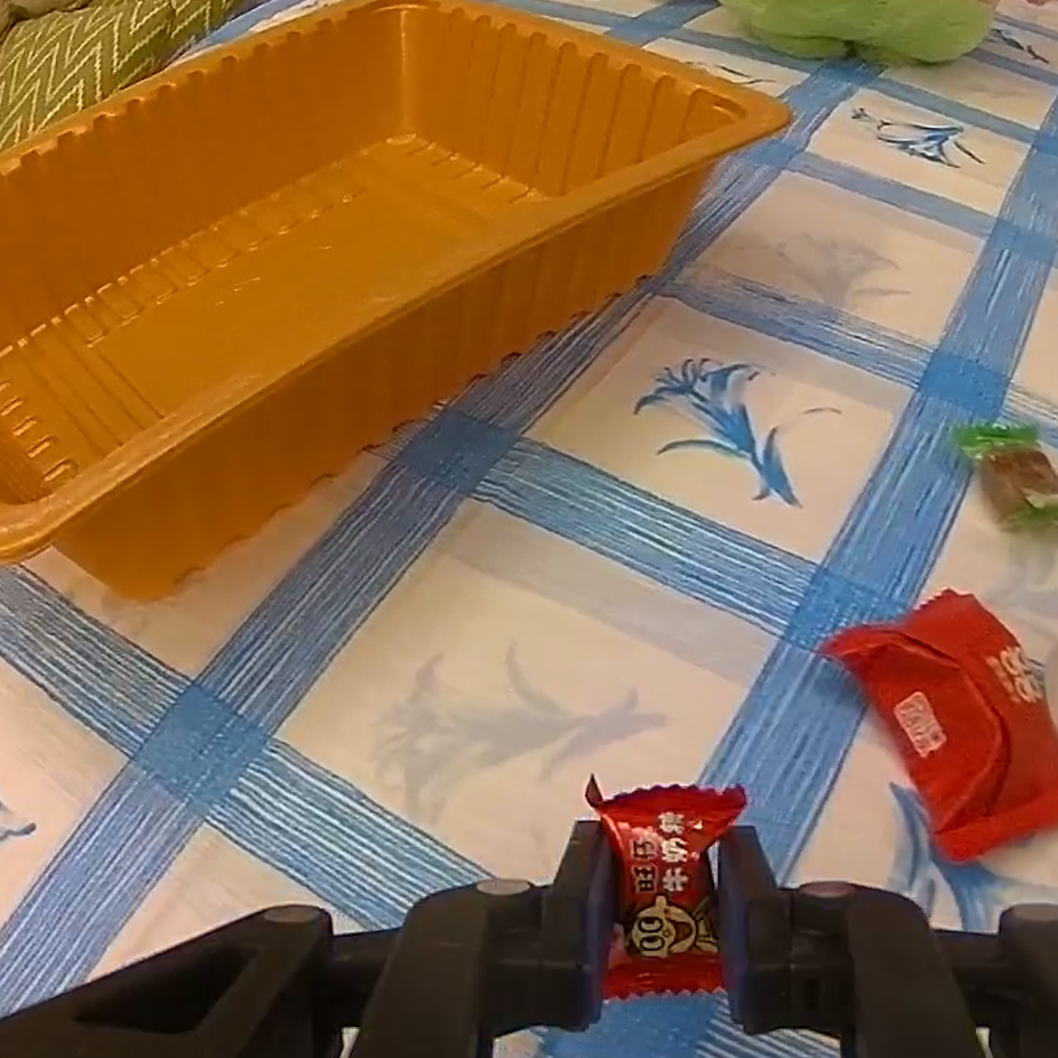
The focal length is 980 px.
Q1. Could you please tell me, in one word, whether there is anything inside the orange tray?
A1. No

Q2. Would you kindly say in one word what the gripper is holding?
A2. Candy

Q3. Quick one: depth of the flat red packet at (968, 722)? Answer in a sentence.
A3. Its depth is about 20.7 cm.

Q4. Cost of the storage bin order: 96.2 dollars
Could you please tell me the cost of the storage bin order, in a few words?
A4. 96.2 dollars

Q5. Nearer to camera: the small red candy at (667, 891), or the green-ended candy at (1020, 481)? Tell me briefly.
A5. Looks like the small red candy.

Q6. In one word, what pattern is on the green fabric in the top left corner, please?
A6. Zigzag

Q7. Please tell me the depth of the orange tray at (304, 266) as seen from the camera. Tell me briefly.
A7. Approximately 32.7 cm.

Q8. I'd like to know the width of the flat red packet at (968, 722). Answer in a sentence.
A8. I'd say 3.5 cm.

